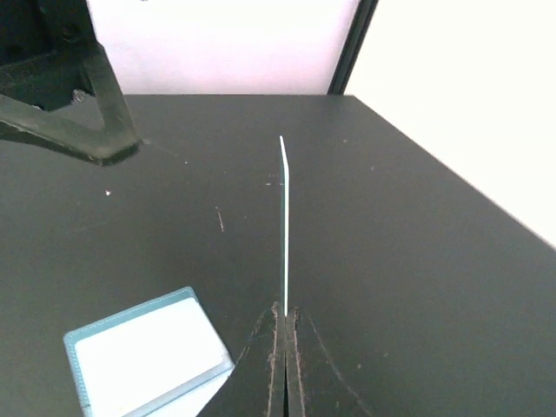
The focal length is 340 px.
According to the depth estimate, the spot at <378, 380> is 0.292 m from the camera.
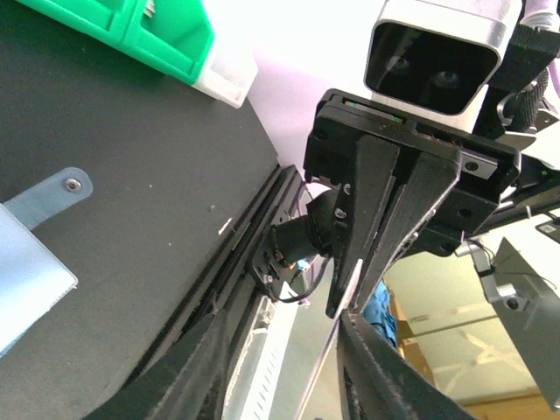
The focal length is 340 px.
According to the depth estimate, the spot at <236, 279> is 0.410 m from the camera.
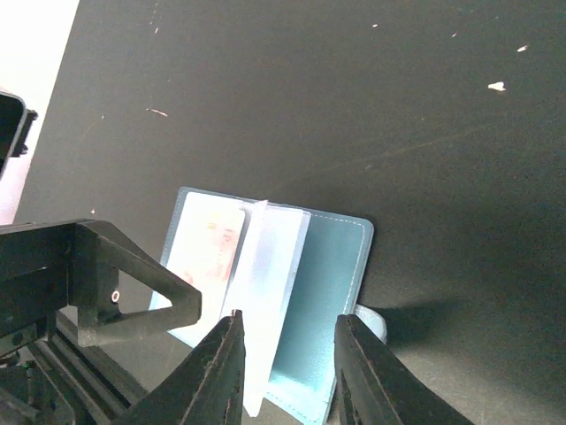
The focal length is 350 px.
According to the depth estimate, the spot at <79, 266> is 0.180 m from the camera.
